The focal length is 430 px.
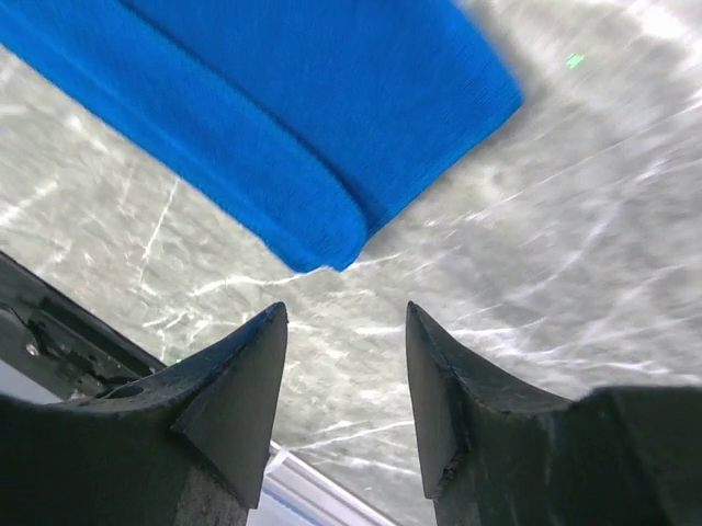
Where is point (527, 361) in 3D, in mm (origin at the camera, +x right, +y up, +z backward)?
(87, -52, -224)

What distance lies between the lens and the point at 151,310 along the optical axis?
0.902 ft

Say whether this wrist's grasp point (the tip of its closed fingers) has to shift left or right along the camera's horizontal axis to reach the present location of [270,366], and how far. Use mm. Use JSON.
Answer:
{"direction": "left", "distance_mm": 20}

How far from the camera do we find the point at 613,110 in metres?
0.151

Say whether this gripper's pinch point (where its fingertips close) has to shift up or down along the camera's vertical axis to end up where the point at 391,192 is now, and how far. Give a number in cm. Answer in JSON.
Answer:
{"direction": "up", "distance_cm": 4.8}

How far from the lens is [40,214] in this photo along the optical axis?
251mm

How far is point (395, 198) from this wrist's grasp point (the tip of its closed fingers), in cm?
6.3

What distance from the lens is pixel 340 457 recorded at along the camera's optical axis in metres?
0.316

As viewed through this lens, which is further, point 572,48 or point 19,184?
point 19,184

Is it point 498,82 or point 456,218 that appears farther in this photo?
point 456,218

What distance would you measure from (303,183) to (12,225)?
0.666 feet

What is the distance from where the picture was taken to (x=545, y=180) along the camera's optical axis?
6.72 inches

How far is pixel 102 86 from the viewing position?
19.1cm

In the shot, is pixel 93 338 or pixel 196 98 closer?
pixel 196 98

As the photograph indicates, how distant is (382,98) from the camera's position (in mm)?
165

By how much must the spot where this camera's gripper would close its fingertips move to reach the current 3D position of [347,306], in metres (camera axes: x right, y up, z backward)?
(-0.001, -0.006, -0.084)

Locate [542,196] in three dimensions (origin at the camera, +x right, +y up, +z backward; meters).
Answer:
(0.074, 0.026, -0.175)

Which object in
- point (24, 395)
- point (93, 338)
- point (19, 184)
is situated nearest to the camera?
point (19, 184)

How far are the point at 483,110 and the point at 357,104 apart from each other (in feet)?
0.157

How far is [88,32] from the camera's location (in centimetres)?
17.8

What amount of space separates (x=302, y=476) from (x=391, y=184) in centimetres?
26.7

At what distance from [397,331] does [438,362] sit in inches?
5.60

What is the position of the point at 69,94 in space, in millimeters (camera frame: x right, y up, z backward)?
(-136, 78, -200)

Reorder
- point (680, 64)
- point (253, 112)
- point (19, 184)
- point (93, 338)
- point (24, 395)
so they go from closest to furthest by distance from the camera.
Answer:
point (680, 64)
point (253, 112)
point (19, 184)
point (93, 338)
point (24, 395)

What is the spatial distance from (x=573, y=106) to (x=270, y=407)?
0.475 ft

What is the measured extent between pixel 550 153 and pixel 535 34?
4.3 cm

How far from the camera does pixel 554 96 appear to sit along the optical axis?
15.4 cm
